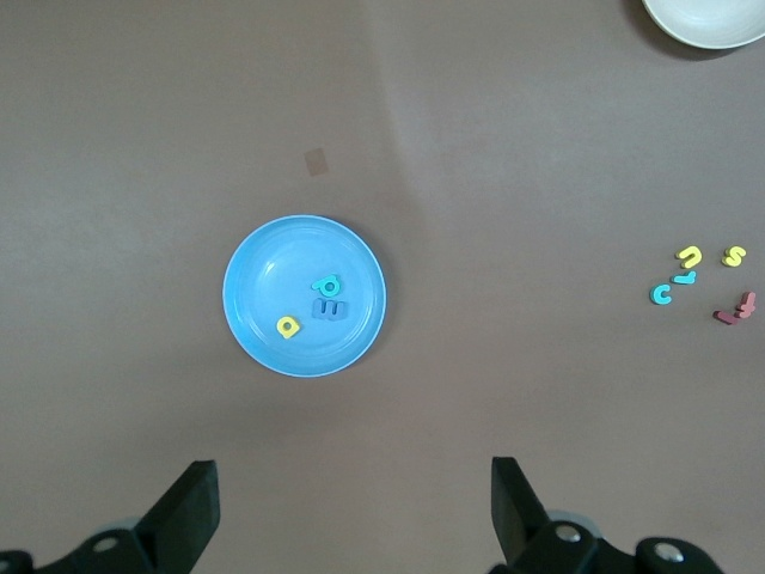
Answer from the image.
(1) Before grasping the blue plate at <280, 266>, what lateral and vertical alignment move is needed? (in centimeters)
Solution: 12.1 cm to the left, 5.8 cm up
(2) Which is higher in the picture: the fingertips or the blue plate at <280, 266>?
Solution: the blue plate at <280, 266>
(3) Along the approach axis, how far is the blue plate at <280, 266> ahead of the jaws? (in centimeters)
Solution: 41.5 cm
